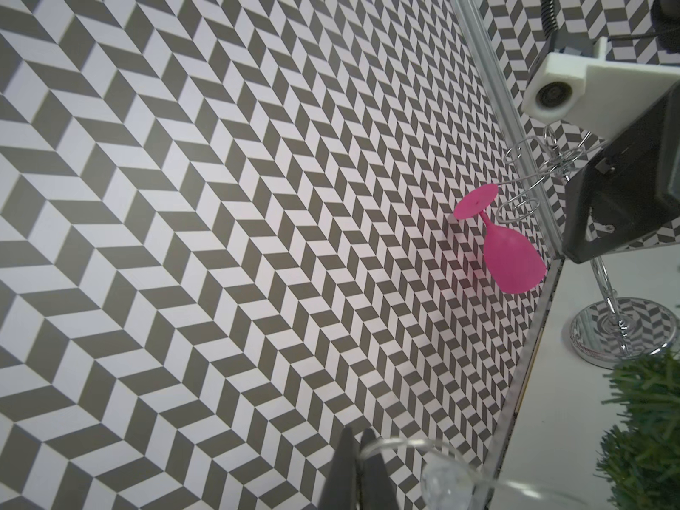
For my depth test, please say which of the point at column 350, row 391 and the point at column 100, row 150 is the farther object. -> Farther: the point at column 350, row 391
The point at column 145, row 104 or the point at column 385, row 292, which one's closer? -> Going with the point at column 145, row 104.
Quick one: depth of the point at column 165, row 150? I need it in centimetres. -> Around 26.8 centimetres.
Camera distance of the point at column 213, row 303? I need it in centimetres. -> 27.5 centimetres from the camera.
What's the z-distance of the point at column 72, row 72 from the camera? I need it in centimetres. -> Close to 23.8 centimetres.
